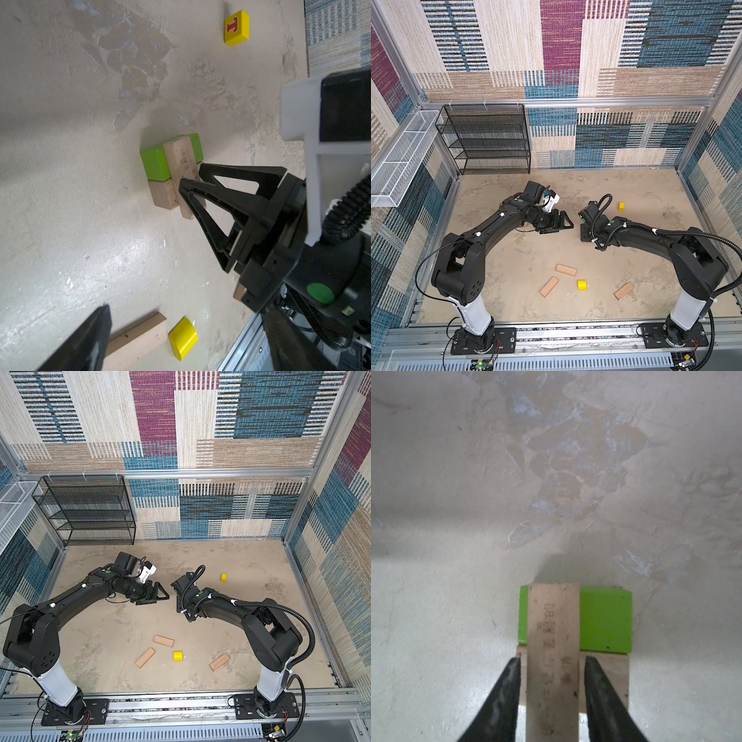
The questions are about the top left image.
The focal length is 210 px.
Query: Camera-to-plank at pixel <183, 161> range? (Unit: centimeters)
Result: about 19.6 cm
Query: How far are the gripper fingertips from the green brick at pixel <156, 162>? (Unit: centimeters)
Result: about 12.7 cm
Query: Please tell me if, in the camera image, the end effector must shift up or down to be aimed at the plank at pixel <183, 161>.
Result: up
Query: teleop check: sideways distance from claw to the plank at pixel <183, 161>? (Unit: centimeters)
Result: left 0.3 cm
